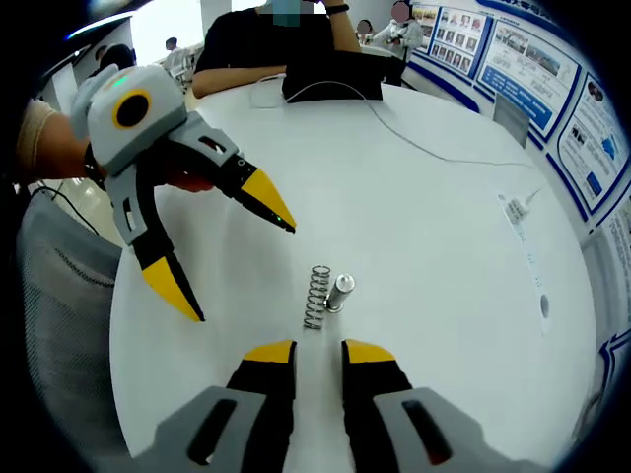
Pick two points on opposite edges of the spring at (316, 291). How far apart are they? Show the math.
True span ≈ 5.5 cm
Edge pixels: (311, 329), (321, 266)
Span in pixels = √((321 - 311)² + (329 - 266)²) = 64 px
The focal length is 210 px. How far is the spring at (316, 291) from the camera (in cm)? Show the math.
Depth = focal length × true span / span in pixels = 210 × 5.5 / 64 = 18.0 cm
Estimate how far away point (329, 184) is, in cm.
23.3
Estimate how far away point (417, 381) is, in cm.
13.4
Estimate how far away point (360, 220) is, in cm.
21.1
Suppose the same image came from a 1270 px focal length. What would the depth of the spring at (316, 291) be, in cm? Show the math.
Depth = focal length × true span / span in pixels = 1270 × 5.5 / 64 = 109.1 cm
